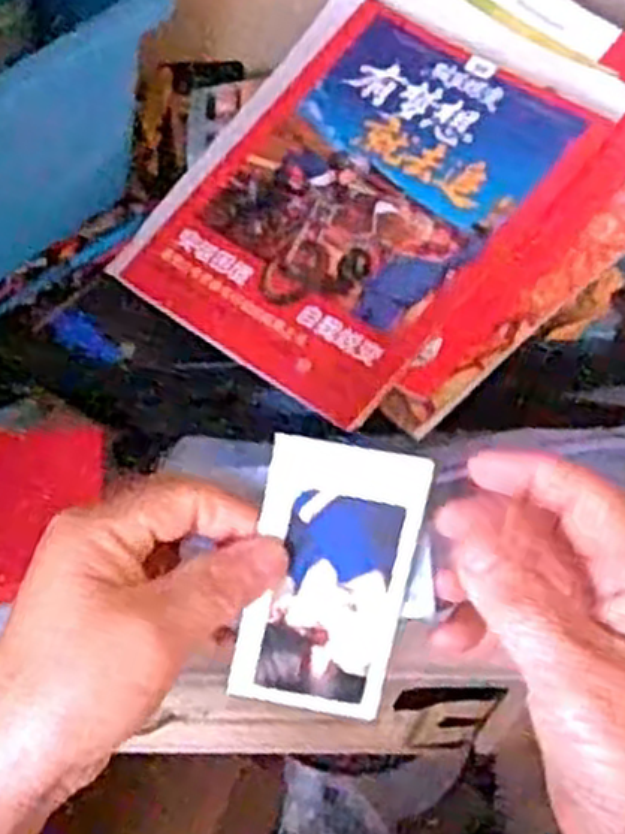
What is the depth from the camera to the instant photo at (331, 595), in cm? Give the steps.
Opposite edges: (356, 445), (304, 709)
True size across the line of sight ~ 9.0 cm
Apparent size = sqrt((356 - 304)**2 + (709 - 445)**2) = 269 px
Focal length ~ 1100 px
Depth = focal length * true size / apparent size = 1100 * 9.0 / 269 = 36.8 cm
